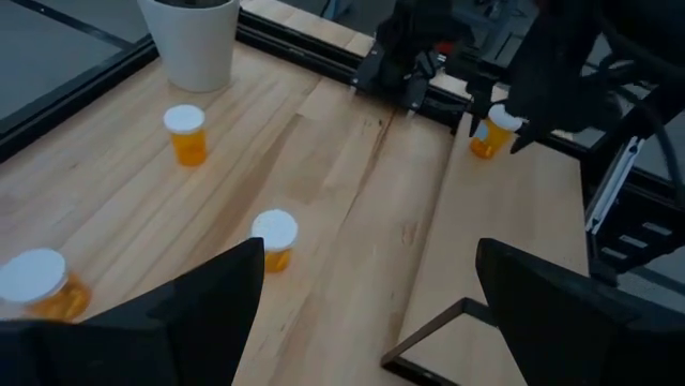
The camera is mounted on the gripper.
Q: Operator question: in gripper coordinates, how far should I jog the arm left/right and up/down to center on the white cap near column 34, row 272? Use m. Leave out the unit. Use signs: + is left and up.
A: +0.262, -0.098
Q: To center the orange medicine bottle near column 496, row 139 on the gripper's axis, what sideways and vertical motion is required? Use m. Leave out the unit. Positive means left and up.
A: -0.200, -0.036
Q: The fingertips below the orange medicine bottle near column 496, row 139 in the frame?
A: yes
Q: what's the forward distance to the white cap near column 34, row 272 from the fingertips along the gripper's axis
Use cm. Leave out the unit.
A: 14.2
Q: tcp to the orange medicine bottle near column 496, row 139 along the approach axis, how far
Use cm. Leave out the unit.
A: 38.6
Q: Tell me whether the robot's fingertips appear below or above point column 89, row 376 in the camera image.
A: above
